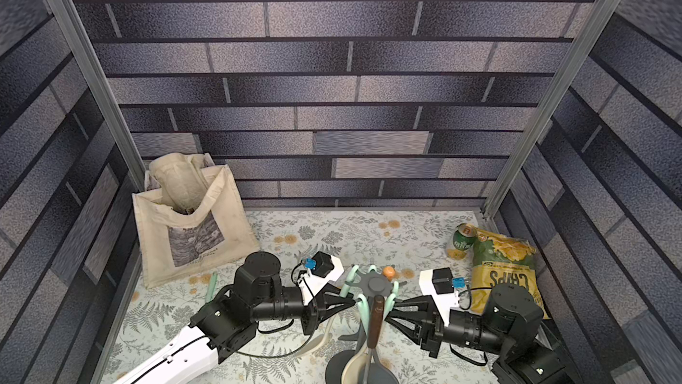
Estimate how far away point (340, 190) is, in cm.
121.9
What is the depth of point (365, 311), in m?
0.558
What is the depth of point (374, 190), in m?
1.218
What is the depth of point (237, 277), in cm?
53.0
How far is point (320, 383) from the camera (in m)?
0.863
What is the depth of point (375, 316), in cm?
54.8
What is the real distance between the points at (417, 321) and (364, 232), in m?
0.623
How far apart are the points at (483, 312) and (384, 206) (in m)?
0.776
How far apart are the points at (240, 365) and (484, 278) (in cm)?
71.0
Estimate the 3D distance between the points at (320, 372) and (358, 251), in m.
0.410
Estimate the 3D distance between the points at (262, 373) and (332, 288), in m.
0.380
